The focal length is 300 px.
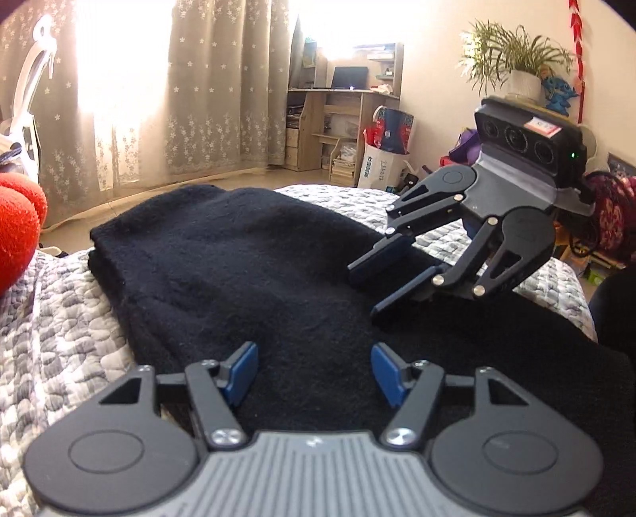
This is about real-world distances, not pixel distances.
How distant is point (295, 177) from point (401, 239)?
2128 millimetres

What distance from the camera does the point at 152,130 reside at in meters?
1.526

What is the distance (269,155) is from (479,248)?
237.3 centimetres

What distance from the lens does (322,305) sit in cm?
19.2

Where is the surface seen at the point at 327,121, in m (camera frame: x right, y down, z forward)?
(0.136, -1.362, 2.300)

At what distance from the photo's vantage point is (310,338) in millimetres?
171

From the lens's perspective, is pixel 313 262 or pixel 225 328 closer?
pixel 225 328

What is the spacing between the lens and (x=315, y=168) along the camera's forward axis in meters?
2.440

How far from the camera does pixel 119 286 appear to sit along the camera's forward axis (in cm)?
19.3

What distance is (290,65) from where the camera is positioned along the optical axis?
2043mm

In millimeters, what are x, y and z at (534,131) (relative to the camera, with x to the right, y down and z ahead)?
(145, -97, 135)

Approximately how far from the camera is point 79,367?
156mm

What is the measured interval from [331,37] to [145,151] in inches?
71.67

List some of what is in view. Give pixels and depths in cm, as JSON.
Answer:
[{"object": "potted plant", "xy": [517, 68], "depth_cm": 91.6}, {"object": "desk", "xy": [342, 123], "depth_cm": 214.6}, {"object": "black fleece garment", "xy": [247, 263], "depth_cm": 22.0}]

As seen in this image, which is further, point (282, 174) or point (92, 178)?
point (282, 174)

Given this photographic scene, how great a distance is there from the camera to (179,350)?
0.148 m

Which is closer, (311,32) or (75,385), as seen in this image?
(75,385)

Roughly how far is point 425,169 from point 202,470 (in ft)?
6.622
